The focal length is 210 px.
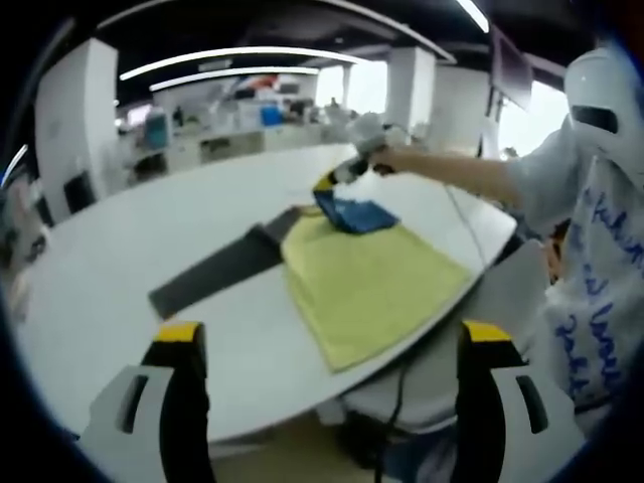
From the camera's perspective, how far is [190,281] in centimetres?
36.0

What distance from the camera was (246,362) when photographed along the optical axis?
0.251 metres

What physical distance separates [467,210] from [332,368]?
731mm

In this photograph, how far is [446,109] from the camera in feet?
12.592

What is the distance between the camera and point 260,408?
19.8cm

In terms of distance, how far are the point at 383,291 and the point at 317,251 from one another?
0.167m

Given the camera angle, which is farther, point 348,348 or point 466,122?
point 466,122

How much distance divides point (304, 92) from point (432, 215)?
5717 mm

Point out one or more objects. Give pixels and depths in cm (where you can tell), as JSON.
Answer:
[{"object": "dark grey template", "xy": [216, 272], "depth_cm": 39.0}, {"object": "person", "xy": [594, 252]}, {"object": "blue sleeve", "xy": [352, 213], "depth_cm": 60.0}, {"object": "yellow garment", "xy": [367, 287], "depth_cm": 38.3}]

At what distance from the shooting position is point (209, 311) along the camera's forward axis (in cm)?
31.3

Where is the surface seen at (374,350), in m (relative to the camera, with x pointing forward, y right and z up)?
(0.280, 0.067, -0.170)

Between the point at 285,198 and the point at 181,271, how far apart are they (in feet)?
1.283

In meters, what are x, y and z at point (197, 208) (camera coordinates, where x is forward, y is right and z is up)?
(0.597, -0.427, 0.087)

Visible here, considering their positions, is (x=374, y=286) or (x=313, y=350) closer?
(x=313, y=350)

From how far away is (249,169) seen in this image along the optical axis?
0.897 metres

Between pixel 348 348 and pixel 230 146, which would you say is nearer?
pixel 348 348

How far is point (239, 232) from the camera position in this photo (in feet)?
1.657

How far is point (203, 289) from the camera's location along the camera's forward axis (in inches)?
13.76
